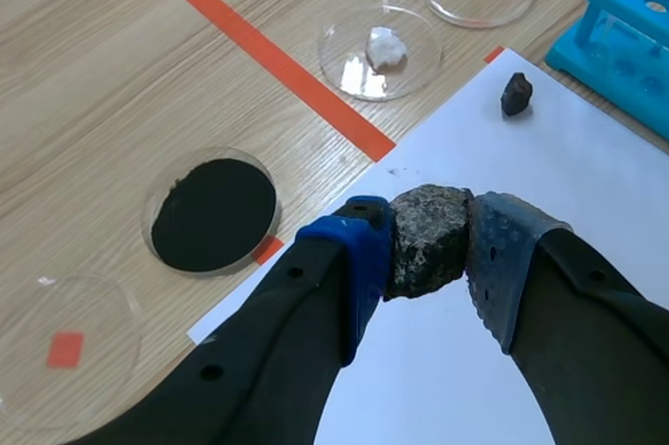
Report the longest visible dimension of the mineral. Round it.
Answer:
approx. 0.03 metres
